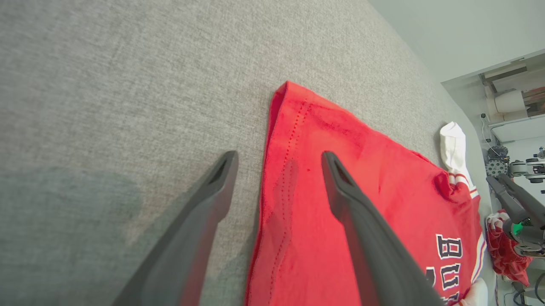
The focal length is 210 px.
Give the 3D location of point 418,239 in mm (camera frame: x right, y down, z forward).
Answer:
(139, 88, 193)

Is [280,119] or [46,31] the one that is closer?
[46,31]

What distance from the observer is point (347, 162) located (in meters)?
0.146

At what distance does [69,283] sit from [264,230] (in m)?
0.075

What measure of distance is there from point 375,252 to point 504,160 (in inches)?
122.40

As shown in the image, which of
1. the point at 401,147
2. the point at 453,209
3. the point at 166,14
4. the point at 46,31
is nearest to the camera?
the point at 46,31

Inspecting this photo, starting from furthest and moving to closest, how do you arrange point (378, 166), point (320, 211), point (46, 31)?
point (378, 166) > point (320, 211) > point (46, 31)

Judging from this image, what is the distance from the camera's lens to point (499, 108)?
2846 mm

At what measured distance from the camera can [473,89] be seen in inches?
101.08

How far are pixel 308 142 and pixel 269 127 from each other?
0.089ft

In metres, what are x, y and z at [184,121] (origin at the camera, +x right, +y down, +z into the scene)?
(-0.039, -0.012, 0.092)

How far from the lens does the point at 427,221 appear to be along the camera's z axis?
8.20 inches

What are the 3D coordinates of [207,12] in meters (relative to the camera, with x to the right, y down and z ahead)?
(-0.034, -0.071, 0.107)

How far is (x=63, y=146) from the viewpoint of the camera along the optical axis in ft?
0.227

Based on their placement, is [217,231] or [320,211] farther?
[320,211]

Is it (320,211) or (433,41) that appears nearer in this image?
(320,211)

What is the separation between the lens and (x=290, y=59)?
134 mm

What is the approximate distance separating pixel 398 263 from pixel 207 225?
0.194 ft

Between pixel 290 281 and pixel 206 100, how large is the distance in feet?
0.329

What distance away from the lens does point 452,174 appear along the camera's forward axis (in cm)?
24.4

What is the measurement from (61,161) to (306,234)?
0.113 metres

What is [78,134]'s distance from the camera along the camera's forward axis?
2.82 inches

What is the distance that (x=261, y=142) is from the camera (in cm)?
11.2
